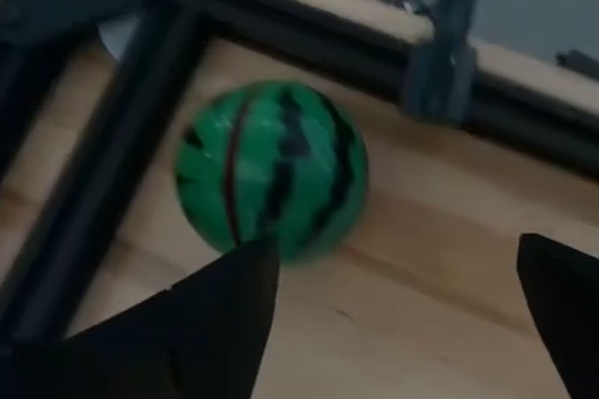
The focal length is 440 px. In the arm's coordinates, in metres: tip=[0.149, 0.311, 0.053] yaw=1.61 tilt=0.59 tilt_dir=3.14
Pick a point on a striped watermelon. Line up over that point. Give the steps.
Striped watermelon: at (272, 168)
Where the gripper would land: (383, 270)
Error right in the picture ≈ -0.035 m
Error up in the picture ≈ 0.025 m
Picture right, in the arm's axes = (cos(yaw), sin(yaw)) = (cos(1.61), sin(1.61)) = (-0.039, 0.999)
Picture up, in the arm's axes = (-sin(yaw), cos(yaw)) = (-0.999, -0.039)
Move = error right · picture right + error up · picture up = -0.035 · (-0.039, 0.999) + 0.025 · (-0.999, -0.039) = (-0.024, -0.036) m
Goal = tip + move = (0.149, 0.311) + (-0.024, -0.036) = (0.125, 0.275) m
Length of the move = √((-0.024)² + (-0.036)²) = 0.043 m
Lined up already (within 0.02 m)? 0.043 ≥ 0.02, so no
